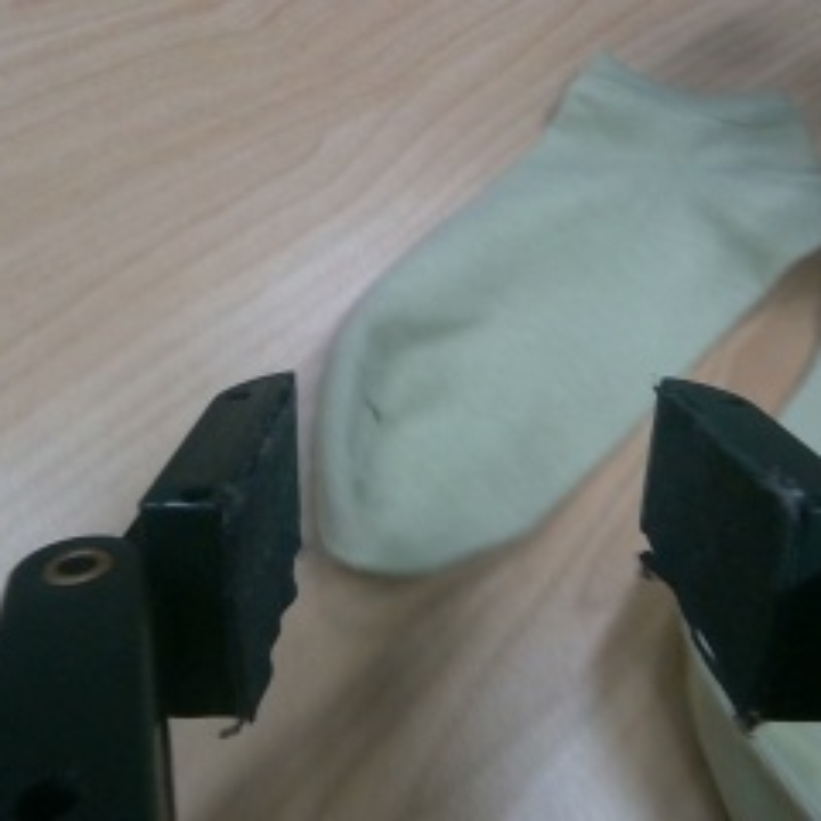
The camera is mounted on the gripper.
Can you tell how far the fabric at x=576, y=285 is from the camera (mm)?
Approx. 193mm.
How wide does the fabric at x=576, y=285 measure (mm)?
Approx. 69mm.
